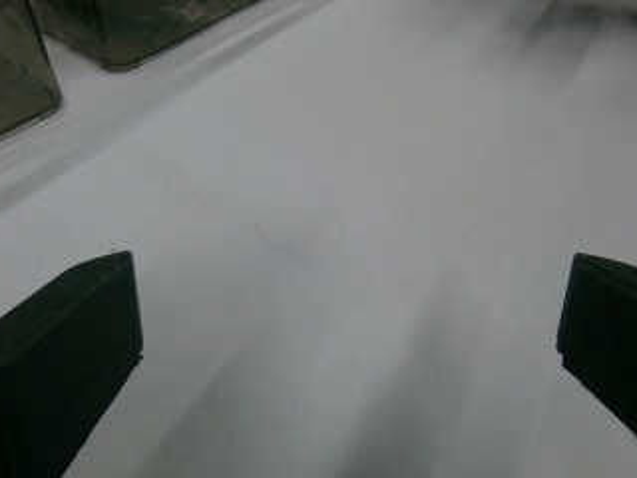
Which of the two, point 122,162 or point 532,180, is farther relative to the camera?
point 532,180

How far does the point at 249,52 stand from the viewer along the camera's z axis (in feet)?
0.750

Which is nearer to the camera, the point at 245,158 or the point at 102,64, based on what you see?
the point at 245,158

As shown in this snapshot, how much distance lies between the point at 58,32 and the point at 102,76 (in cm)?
3.4

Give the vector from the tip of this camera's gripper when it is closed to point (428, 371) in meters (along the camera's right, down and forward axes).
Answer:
(0.026, 0.033, 0.019)

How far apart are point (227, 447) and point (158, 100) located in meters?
0.151

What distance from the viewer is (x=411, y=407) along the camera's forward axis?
0.411 feet

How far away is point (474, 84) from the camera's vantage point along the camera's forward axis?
241 millimetres

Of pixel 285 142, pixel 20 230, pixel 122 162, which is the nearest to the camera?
pixel 20 230

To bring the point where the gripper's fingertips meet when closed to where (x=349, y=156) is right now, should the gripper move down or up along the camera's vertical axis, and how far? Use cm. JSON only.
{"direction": "up", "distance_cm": 4.3}

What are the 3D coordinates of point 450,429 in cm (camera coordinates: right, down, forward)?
(3.8, 5.4, 12.3)

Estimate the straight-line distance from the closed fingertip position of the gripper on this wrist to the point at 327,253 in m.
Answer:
0.041

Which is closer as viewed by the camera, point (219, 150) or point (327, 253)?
point (327, 253)

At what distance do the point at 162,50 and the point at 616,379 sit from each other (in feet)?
0.741

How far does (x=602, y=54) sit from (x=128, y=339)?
13.23 inches

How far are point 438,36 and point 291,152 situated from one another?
15.2cm

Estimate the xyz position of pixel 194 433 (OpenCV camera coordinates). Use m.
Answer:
(-0.033, 0.051, 0.113)

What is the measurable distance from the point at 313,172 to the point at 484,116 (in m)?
0.104

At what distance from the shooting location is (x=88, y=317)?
6.6 cm

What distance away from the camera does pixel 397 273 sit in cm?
15.4

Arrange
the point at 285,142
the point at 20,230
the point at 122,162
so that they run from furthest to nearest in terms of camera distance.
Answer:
the point at 285,142, the point at 122,162, the point at 20,230

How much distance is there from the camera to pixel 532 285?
0.522 feet

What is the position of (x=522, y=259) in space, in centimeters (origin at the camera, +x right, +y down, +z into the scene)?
(7.8, 0.8, 16.6)

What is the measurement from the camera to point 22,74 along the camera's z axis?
0.160 meters

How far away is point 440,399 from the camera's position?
0.128 meters

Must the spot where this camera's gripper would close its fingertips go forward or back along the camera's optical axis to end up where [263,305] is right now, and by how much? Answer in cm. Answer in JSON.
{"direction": "forward", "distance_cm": 2.5}

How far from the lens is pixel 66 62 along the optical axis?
0.201 meters
